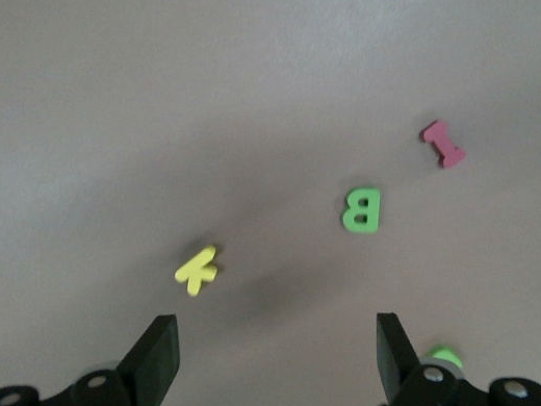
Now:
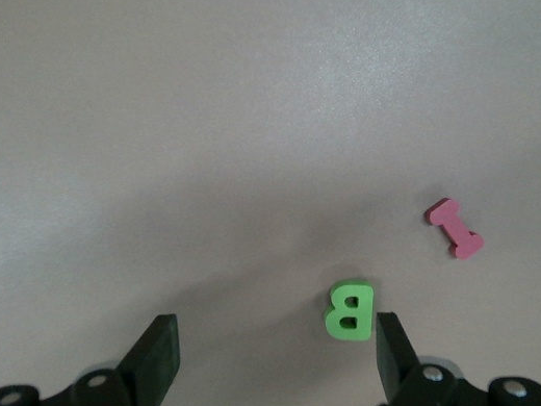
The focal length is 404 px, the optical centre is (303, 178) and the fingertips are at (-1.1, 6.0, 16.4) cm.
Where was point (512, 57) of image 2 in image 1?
[492, 5]
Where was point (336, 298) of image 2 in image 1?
[351, 199]
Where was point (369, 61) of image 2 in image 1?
[377, 10]
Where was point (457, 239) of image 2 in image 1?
[445, 153]
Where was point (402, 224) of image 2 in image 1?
[401, 142]
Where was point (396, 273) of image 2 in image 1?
[398, 180]
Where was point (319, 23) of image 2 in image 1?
out of view
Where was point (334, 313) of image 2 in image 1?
[349, 212]
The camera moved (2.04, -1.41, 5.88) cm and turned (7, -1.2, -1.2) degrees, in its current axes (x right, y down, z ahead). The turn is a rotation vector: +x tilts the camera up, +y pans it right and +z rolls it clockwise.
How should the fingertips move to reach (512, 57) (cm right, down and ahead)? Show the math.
Match in image 1: (492, 5)
Lens distortion: small
With the camera's turn undone = (492, 5) rotated by (-7, 1.2, 1.2) degrees = (497, 63)
Parallax in x = 497 - 512 = -15 px
Pixels from centre = 497 - 303 = 194 px
Depth = (focal length · move right - pixels from centre · move ahead) / parallax = (404 · 2.04 - 194 · 5.88) / (-15) = (824.16 - 1140.72) / (-15) = -316.56 / (-15) = 21.1 cm
Right of the camera = (x - centre x) · depth / focal length = (512 - 303) · 21.1 / 404 = 10.9 cm
Down from the camera = (y - centre y) · depth / focal length = (57 - 178) · 21.1 / 404 = -6.3 cm
From the fingertips = (right, down, depth) - fingertips = (10.9, -6.3, 21.1) - (-1.1, 6.0, 16.4) = (12.0, -12.3, 4.7) cm
Between the fingers? no
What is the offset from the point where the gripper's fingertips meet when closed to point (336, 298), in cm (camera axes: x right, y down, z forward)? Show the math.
Match in image 1: (351, 199)
Lens distortion: small
With the camera's turn undone = (351, 199) rotated by (-7, 1.2, 1.2) degrees = (359, 250)
Parallax in y = 250 - 298 = -48 px
Pixels from centre = 250 - 178 = 72 px
Depth = (focal length · move down - pixels from centre · move ahead) / parallax = (404 · (-1.41) - 72 · 5.88) / (-48) = (-569.64 - 423.36) / (-48) = -993 / (-48) = 20.7 cm
Right of the camera = (x - centre x) · depth / focal length = (336 - 303) · 20.7 / 404 = 1.7 cm
Down from the camera = (y - centre y) · depth / focal length = (298 - 178) · 20.7 / 404 = 6.1 cm
From the fingertips = (right, down, depth) - fingertips = (1.7, 6.1, 20.7) - (-1.1, 6.0, 16.4) = (2.8, 0.1, 4.3) cm
Between the fingers? no
